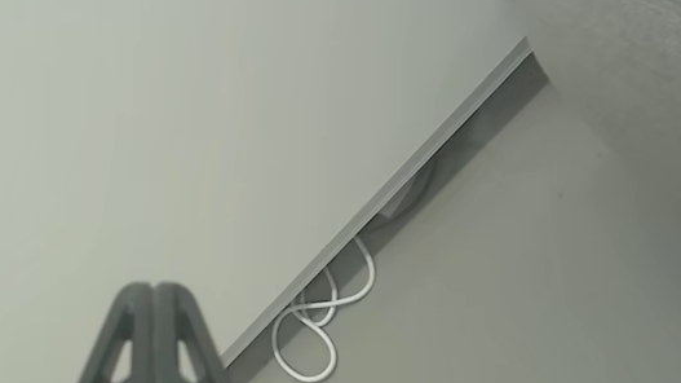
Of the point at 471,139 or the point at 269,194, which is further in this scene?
the point at 471,139

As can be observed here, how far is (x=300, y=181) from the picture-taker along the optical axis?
0.776 metres

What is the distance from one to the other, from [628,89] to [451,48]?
43.4 cm

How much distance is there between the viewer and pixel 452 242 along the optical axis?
804mm

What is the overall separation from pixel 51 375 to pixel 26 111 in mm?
385

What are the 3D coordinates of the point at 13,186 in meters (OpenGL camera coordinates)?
(-0.365, 0.011, -0.657)

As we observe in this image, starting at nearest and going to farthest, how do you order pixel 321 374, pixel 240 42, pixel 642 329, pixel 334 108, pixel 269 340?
1. pixel 642 329
2. pixel 240 42
3. pixel 334 108
4. pixel 321 374
5. pixel 269 340

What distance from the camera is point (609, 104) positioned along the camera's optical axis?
14.69 inches

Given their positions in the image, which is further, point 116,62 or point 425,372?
point 425,372

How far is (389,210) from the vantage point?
89.9 centimetres

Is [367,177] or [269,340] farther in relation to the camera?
[269,340]

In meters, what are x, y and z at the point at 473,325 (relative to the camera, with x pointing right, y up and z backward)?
(0.137, -0.143, -0.717)

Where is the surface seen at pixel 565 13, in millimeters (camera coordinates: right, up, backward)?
(110, 89, -374)

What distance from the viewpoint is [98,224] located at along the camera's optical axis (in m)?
0.713

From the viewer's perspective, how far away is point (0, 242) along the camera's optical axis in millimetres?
681

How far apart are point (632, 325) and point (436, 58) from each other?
13.19 inches

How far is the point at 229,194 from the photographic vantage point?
2.468ft

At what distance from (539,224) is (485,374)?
0.169 m

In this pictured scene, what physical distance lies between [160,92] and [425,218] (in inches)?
14.80

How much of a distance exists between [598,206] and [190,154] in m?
0.416

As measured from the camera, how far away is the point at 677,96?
12.11 inches

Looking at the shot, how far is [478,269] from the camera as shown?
755mm

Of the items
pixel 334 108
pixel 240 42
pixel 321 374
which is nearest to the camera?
pixel 240 42
